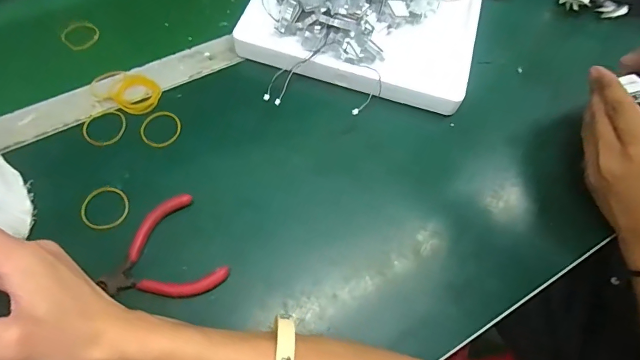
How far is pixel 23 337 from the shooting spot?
0.207 m

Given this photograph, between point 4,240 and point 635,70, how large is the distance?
52.6 cm

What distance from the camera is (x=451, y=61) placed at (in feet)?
1.385

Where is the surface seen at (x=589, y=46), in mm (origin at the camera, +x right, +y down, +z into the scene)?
(363, -181, 529)

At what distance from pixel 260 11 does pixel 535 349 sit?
1.858ft

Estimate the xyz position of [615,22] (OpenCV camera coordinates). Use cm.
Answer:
(38.5, -20.6, 51.1)

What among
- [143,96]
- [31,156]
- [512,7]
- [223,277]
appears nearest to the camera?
[223,277]

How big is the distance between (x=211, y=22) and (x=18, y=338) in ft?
1.244

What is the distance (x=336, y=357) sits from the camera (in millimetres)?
263

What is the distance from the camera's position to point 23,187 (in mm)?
343

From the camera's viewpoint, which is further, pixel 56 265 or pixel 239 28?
pixel 239 28

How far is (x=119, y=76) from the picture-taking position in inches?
16.22

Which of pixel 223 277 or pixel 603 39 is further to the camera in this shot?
pixel 603 39

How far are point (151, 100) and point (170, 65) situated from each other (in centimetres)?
4.8

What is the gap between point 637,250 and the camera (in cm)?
33.7

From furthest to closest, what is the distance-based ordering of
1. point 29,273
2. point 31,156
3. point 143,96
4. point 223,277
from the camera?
point 143,96 > point 31,156 > point 223,277 > point 29,273

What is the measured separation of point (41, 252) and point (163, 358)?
4.00 inches

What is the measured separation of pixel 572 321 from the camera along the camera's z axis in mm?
496

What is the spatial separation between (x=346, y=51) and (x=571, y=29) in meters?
0.333

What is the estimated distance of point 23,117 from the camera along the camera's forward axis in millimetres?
381

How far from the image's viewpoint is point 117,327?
244mm

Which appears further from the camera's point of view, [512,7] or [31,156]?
[512,7]

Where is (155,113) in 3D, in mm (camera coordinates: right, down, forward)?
(-166, -67, 394)
